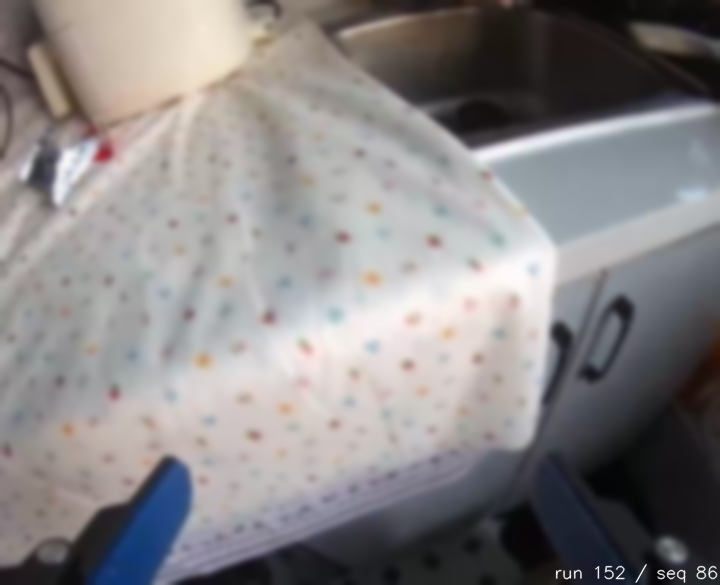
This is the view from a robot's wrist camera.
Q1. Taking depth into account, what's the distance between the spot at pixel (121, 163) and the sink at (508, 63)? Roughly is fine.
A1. 48 cm

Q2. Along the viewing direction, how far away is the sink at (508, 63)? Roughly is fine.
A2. 54 cm

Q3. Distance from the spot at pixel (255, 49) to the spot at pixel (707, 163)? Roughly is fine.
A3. 45 cm

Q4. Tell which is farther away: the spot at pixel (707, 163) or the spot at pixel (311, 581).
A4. the spot at pixel (311, 581)

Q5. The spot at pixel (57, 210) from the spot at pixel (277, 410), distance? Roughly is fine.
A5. 29 cm

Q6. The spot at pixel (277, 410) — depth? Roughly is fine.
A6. 22 cm

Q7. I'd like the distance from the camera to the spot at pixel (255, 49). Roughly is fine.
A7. 46 cm

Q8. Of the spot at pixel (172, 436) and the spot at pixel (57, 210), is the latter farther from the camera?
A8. yes

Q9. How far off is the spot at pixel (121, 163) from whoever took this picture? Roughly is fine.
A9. 35 cm

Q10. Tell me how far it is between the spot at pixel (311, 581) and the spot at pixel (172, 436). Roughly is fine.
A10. 83 cm

